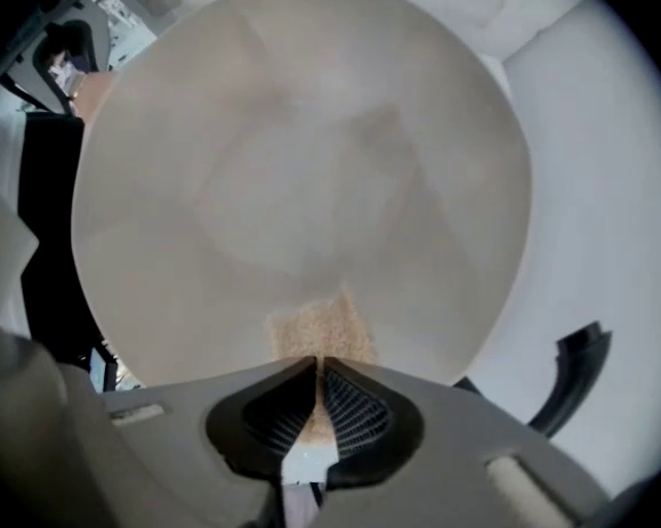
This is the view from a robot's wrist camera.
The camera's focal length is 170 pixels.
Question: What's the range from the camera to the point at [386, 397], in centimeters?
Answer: 5.5 centimeters or so.

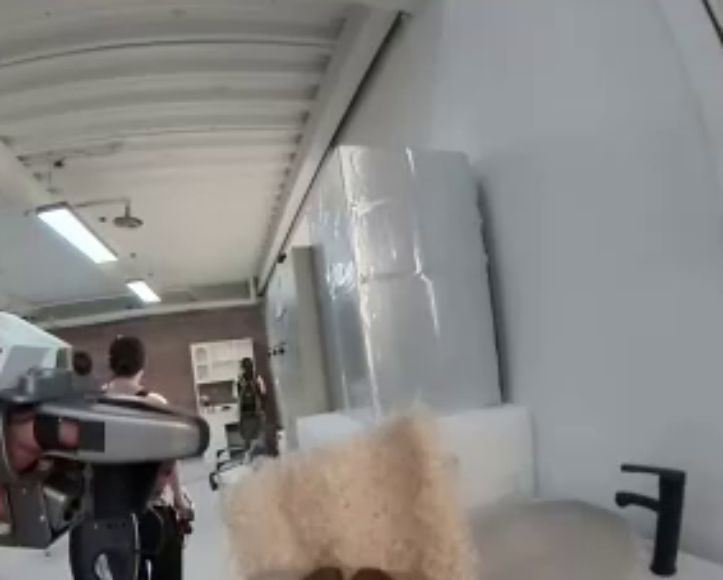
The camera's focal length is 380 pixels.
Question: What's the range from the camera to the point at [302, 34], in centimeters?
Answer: 175.7 centimeters or so.

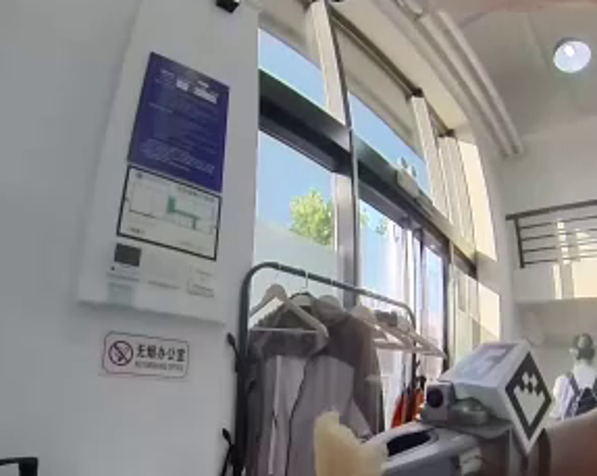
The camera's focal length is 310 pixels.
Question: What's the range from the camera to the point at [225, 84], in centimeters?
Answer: 118.3 centimeters or so.

